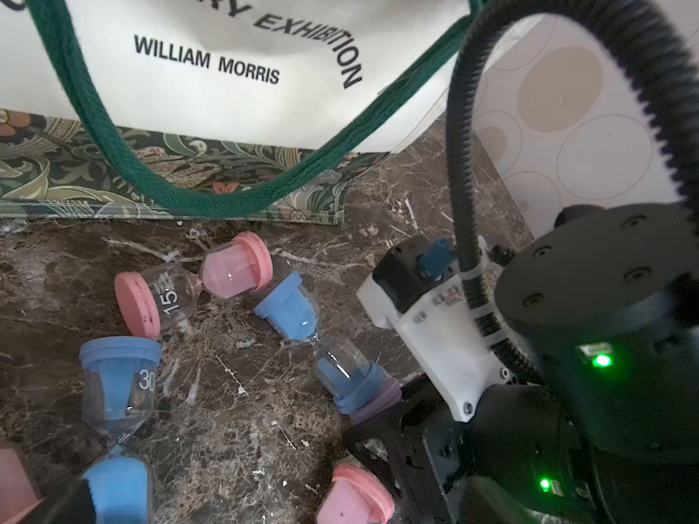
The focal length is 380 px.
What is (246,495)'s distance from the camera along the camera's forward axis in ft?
0.744

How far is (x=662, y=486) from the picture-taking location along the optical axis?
15.4cm

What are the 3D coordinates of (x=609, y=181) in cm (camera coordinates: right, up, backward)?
(34.2, 9.9, -60.6)

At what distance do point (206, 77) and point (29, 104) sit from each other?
8.7 cm

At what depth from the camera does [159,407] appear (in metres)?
0.216

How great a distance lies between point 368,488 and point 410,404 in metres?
0.062

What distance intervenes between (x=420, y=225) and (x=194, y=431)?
327 millimetres

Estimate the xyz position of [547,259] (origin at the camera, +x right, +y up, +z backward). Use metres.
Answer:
(0.068, 0.000, -0.154)

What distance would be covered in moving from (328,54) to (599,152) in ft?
1.698

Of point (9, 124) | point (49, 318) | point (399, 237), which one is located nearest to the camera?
point (9, 124)

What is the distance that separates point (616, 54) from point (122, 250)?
0.853 feet

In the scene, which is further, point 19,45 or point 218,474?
point 218,474

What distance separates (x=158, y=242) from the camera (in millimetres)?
261

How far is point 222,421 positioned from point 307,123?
0.628 feet

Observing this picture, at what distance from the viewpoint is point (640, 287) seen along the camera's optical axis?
0.400 ft

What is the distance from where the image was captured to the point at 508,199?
24.26 inches

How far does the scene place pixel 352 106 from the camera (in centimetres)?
26.2

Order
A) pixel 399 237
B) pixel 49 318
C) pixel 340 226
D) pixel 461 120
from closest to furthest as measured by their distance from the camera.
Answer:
pixel 461 120
pixel 49 318
pixel 340 226
pixel 399 237

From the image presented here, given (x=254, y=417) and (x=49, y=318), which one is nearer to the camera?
(x=49, y=318)

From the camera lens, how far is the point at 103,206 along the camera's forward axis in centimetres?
24.0

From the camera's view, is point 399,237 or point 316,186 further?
point 399,237

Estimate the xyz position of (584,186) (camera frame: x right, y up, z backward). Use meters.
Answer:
(0.322, 0.098, -0.625)

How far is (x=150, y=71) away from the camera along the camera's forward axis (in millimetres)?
180
